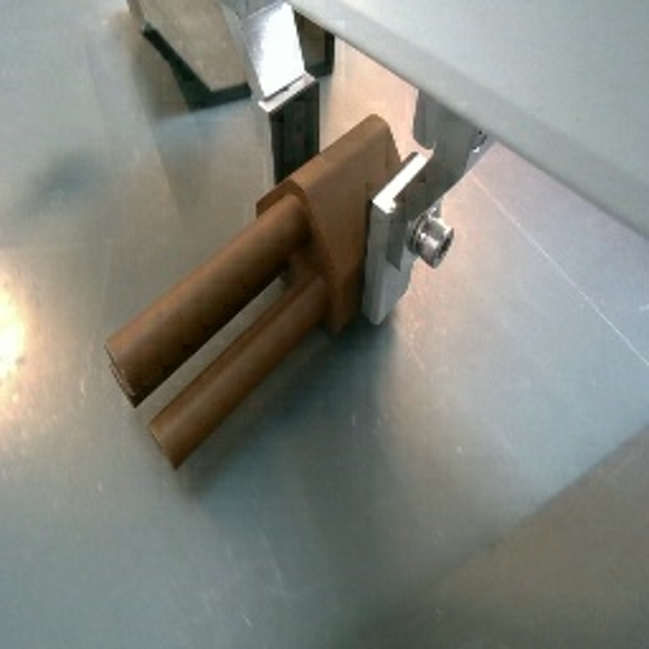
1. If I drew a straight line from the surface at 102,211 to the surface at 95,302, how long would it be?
~0.04 m.
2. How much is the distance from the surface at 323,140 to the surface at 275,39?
~0.08 m.
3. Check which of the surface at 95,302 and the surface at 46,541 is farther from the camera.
The surface at 95,302.
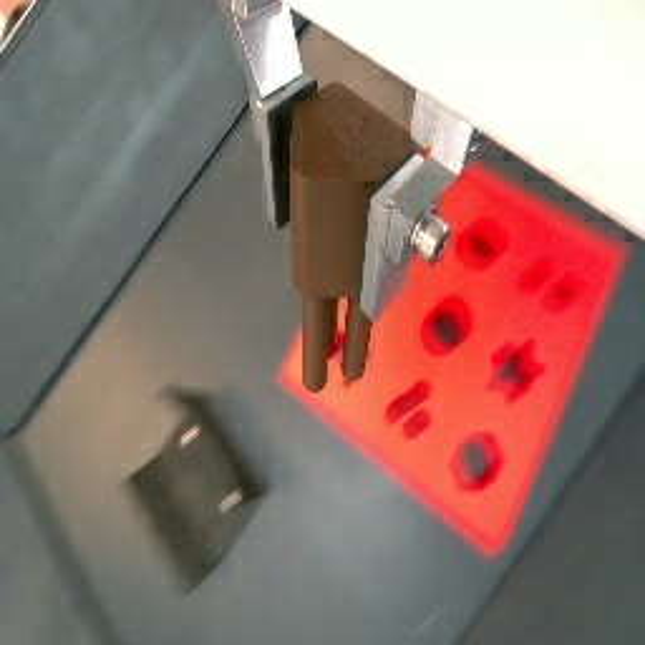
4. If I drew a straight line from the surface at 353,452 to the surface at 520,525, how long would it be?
~0.17 m.
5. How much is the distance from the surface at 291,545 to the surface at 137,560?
~0.19 m.
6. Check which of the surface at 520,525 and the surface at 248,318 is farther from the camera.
The surface at 248,318.
